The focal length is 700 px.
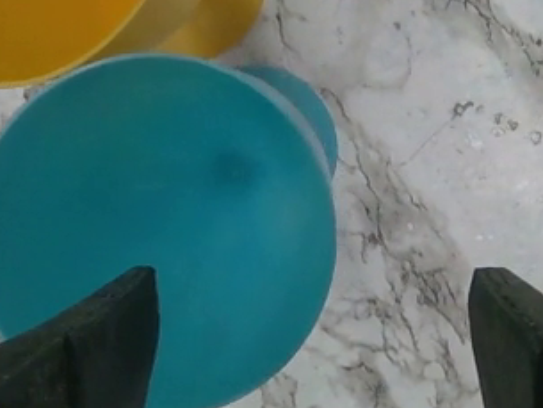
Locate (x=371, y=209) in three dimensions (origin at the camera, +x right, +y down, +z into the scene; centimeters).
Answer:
(4.6, 0.2, 32.0)

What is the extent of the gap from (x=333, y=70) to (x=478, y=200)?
0.289ft

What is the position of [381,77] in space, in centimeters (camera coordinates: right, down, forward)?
(4.9, -5.6, 30.7)

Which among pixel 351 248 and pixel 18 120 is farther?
pixel 351 248

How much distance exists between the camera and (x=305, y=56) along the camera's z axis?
1.013 ft

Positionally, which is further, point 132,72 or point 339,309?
point 339,309

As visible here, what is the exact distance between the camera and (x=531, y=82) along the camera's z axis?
30.0 centimetres

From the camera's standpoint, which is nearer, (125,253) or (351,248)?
(125,253)

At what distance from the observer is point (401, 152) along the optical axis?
31.3 centimetres

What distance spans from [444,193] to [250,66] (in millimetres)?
104

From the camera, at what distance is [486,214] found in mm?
314

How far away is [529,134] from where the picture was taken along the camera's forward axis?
0.999 ft

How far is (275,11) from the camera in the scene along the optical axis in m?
0.31

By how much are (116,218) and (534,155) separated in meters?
0.20

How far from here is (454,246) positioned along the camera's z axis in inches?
12.56

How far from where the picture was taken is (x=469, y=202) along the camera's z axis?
0.31 meters

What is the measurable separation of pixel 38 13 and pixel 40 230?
0.213 ft

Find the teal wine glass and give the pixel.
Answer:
(150, 227)
